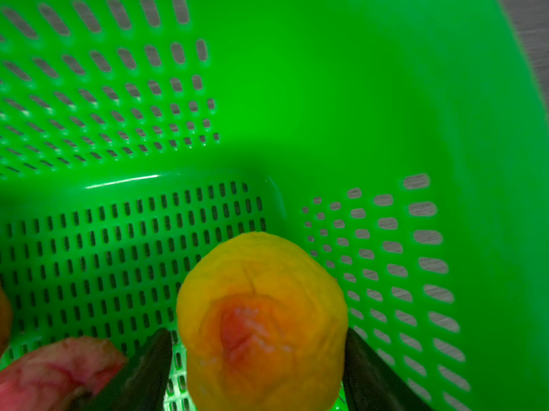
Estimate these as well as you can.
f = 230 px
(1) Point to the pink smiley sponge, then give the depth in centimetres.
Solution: I can't find the pink smiley sponge in this picture.
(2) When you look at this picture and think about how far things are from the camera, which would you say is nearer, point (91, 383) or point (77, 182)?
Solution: Point (91, 383)
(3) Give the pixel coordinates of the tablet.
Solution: I can't answer that: there isn't a tablet in the photo.
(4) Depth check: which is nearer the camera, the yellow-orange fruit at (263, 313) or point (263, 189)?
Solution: The yellow-orange fruit at (263, 313)
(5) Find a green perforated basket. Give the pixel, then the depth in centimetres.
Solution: (476, 106), 5.1 centimeters
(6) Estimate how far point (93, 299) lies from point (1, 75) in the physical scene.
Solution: 10.4 centimeters
